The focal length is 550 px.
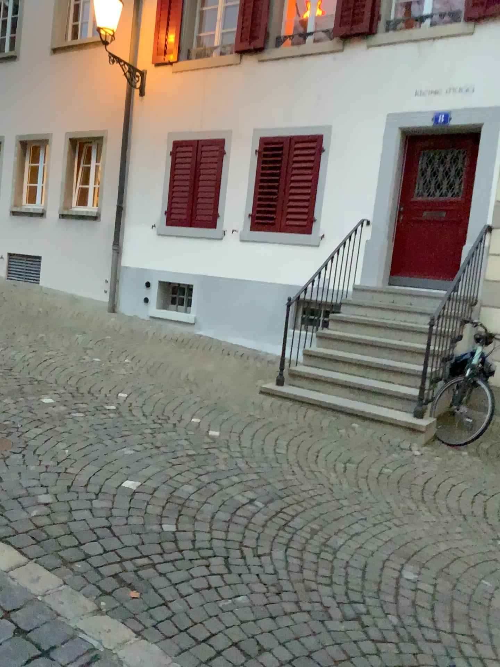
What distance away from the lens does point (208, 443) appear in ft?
13.6

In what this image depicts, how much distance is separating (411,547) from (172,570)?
1374 mm

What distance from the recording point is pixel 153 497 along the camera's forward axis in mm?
3109

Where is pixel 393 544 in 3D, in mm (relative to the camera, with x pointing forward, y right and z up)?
(3039, 793, -1200)

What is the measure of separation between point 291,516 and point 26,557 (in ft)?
4.76

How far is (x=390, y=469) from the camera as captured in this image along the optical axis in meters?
4.22

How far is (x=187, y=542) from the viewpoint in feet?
8.89

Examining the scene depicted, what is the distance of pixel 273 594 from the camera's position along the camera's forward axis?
2.42 meters

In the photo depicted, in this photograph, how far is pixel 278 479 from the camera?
366 centimetres

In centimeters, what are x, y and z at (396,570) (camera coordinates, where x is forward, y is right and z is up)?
(278, 74, -123)

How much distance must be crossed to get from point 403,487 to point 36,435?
2555 millimetres

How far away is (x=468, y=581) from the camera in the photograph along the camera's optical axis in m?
2.80

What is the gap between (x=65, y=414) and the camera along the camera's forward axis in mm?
4203

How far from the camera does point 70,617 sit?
2043 mm

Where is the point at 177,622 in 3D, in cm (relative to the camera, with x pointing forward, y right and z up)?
(214, -28, -115)
